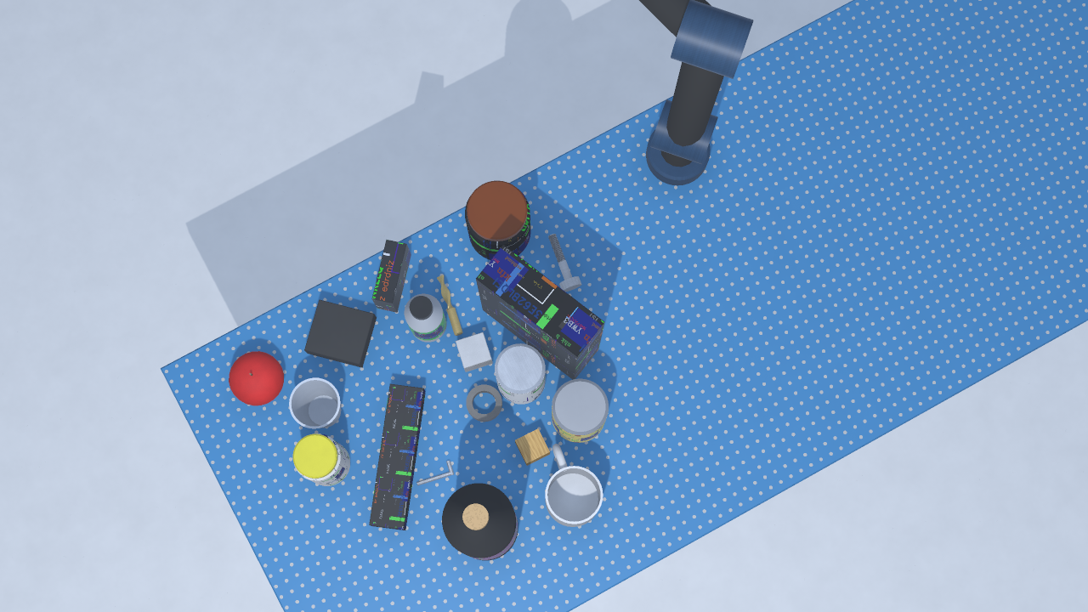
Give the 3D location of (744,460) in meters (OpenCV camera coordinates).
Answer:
(0.272, 0.210, 2.097)

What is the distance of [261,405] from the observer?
2079 mm

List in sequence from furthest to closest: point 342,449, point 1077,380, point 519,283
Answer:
point 1077,380 → point 342,449 → point 519,283

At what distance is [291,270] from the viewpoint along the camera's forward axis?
287.1 cm

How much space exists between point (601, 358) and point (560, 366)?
68mm

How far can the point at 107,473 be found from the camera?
2.803 meters

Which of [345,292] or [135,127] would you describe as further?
[135,127]

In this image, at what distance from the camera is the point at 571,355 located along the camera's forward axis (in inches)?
75.77

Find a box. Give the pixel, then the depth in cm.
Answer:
(391, 275), 207.1 cm

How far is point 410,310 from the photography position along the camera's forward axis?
2002 mm

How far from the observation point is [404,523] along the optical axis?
80.50 inches

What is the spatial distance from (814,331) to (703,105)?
1.414 feet

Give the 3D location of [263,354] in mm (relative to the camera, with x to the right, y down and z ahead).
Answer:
(-377, 66, 2072)

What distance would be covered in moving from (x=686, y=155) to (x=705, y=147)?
0.099 ft

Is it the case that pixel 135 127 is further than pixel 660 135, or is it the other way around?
pixel 135 127

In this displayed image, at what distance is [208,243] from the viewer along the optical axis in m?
2.881

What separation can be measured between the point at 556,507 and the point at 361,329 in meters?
0.357

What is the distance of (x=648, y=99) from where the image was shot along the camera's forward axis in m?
2.931

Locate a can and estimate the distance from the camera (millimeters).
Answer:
[520, 373], 1996 millimeters
